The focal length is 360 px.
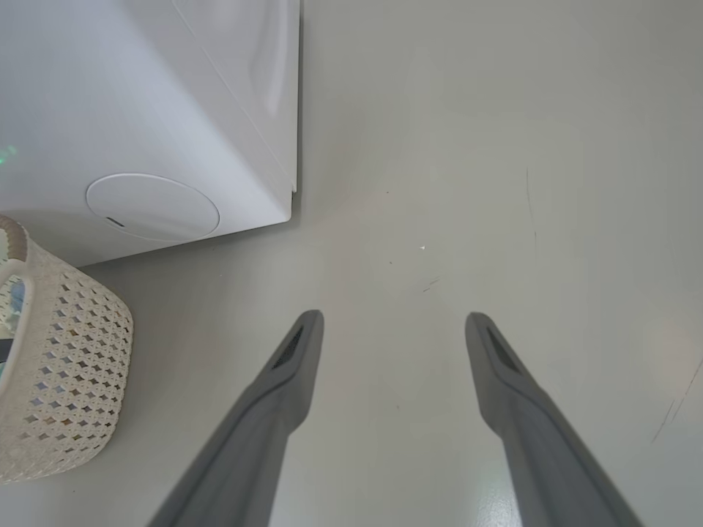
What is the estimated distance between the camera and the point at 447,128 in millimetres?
359

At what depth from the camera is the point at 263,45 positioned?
0.345 metres

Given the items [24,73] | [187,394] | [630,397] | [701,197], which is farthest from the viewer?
[187,394]

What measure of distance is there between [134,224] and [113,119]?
0.130 metres

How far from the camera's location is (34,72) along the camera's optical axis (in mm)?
204

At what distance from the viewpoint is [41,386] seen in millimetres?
272

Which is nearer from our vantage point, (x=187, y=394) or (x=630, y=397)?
(x=630, y=397)

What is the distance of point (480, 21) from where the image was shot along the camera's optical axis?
1.322ft

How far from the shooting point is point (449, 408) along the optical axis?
26.3cm

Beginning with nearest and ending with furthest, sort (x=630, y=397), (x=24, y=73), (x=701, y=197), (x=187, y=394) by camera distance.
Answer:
1. (x=24, y=73)
2. (x=630, y=397)
3. (x=701, y=197)
4. (x=187, y=394)

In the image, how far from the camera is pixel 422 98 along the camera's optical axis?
383 millimetres

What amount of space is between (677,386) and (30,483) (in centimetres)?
56.8

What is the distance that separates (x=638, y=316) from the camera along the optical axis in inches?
9.65

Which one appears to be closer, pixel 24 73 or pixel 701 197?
pixel 24 73

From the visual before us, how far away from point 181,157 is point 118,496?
300 millimetres

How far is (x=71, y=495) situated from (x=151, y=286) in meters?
0.205

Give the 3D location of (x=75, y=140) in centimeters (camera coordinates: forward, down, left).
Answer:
(25.0, -8.3, 18.5)

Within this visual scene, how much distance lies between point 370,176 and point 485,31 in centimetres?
22.4

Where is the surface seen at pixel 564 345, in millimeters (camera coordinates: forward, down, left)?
(254, 62, -159)

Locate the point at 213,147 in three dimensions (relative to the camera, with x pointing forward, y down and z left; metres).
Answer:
(0.263, -0.083, 0.097)

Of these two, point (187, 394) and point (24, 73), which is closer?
point (24, 73)

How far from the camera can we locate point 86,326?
315 mm

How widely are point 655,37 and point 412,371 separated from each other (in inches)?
16.10
